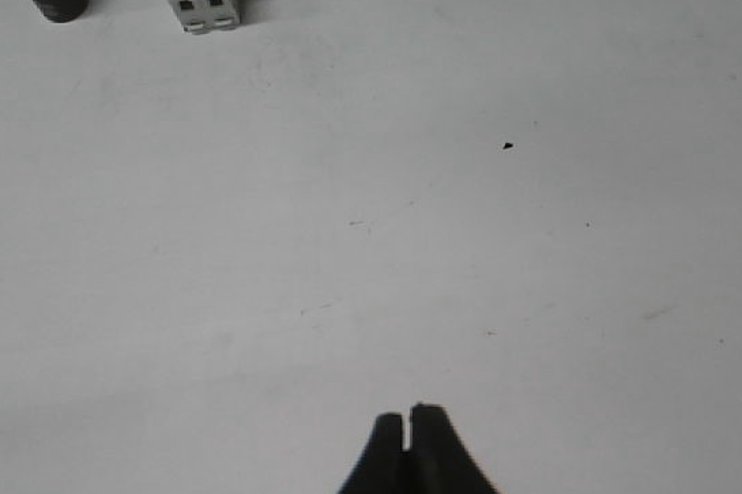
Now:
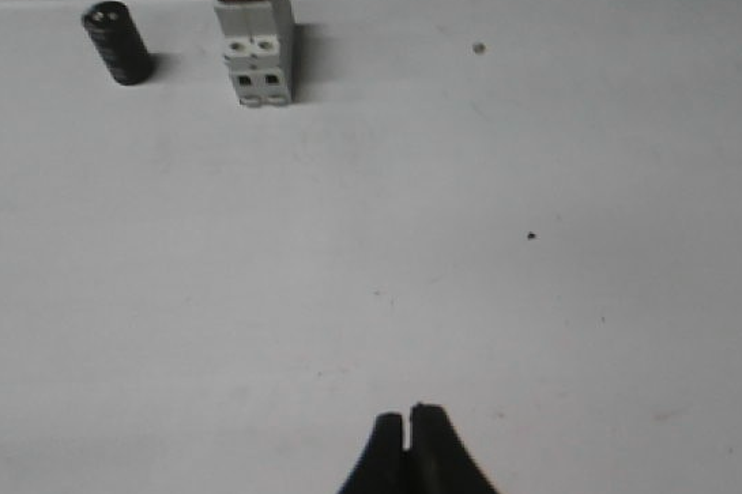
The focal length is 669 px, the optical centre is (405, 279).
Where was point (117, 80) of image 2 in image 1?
[49, 18]
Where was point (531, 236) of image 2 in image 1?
[508, 145]
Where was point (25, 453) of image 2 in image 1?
[13, 422]
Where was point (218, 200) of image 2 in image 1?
[175, 140]
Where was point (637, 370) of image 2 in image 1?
[625, 274]
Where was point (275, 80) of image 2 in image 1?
[220, 2]
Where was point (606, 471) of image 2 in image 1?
[599, 379]
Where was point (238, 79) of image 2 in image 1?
[179, 4]
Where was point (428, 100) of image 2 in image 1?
[386, 6]
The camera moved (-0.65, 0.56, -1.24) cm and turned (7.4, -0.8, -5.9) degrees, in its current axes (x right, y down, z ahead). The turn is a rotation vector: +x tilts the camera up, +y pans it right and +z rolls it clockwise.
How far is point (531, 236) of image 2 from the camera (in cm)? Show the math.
In image 1: (508, 145)
Lens distortion: small
With the camera's turn undone = (508, 145) rotated by (-7.4, 0.8, 5.9) degrees = (524, 244)
Shift in y = 244 − 236 = 8 px, too small to triangulate
Depth ≈ 39.6 cm
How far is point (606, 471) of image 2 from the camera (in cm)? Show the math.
In image 1: (599, 379)
Lens distortion: small
With the camera's turn undone = (599, 379) rotated by (-7.4, 0.8, 5.9) degrees = (599, 491)
Shift in y = 491 − 471 = 20 px
Pixels from centre = 491 − 279 = 212 px
Depth = (focal length × move down − pixels from centre × move ahead) / shift = (669 × 0.56 − 212 × (-1.24)) / 20 = (374.64 − (-262.88)) / 20 = 637.52 / 20 = 31.9 cm
